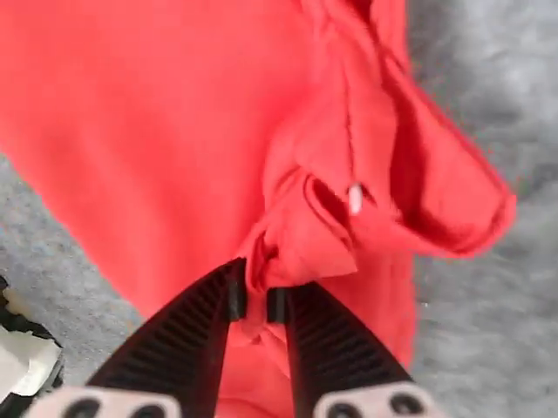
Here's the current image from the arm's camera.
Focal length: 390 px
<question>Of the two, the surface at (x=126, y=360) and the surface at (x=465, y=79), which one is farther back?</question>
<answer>The surface at (x=465, y=79)</answer>
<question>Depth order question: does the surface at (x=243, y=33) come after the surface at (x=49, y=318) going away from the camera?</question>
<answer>No</answer>
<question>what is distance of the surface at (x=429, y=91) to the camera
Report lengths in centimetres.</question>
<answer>10.9 cm</answer>
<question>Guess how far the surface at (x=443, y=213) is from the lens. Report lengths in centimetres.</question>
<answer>11.4 cm</answer>
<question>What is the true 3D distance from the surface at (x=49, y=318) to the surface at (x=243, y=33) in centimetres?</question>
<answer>20.2 cm</answer>
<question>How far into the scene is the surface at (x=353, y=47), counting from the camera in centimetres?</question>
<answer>9.8 cm</answer>
